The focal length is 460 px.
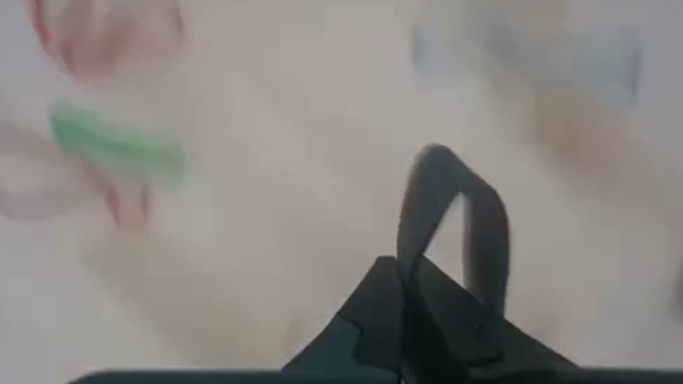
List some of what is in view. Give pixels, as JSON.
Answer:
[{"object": "black rubber band", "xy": [455, 213]}]

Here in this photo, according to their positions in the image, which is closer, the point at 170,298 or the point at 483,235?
the point at 170,298

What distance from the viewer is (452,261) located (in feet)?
0.936

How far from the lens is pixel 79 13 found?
0.907 feet

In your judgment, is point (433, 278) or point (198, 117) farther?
point (198, 117)

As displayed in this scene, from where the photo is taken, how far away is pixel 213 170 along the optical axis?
0.899 ft

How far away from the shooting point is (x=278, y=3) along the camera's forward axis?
0.284 meters

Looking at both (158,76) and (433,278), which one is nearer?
(433,278)

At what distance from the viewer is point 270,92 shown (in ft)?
0.917

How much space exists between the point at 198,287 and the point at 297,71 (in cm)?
14.1

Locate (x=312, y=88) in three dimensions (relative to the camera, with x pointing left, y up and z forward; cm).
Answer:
(1.7, 6.2, 28.1)

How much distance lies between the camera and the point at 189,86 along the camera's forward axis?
0.909 ft

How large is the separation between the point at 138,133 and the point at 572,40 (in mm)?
274

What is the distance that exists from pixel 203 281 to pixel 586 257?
0.771ft

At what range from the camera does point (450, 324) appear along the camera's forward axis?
72 millimetres

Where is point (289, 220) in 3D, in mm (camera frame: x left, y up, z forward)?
(31, -17, 274)

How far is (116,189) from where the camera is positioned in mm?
269

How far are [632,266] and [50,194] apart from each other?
14.05 inches
